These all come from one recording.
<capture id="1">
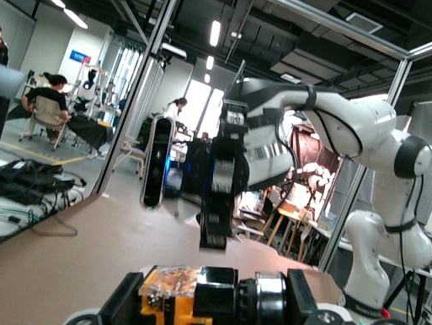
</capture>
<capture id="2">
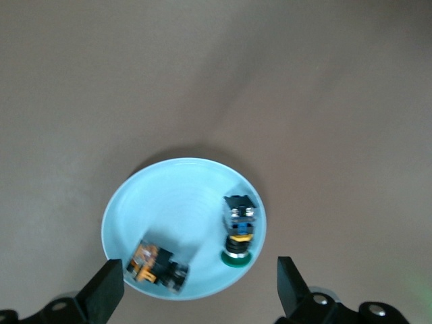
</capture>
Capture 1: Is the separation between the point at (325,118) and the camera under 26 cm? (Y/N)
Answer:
N
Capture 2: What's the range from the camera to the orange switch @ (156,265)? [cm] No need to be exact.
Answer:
About 29 cm.
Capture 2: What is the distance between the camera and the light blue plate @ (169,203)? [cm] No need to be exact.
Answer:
The depth is 30 cm.
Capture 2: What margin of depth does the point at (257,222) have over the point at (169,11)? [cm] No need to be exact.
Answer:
Looks like 7 cm.
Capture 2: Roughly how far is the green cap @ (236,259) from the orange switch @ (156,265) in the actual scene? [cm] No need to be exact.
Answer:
About 9 cm apart.
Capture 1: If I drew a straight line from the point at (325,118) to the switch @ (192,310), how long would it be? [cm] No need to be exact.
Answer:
It's about 56 cm.
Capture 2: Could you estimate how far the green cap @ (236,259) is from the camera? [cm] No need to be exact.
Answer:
31 cm, roughly.
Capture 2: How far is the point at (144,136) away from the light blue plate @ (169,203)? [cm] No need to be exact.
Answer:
Looks like 8 cm.
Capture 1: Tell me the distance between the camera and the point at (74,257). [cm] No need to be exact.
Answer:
It's roughly 92 cm from the lens.
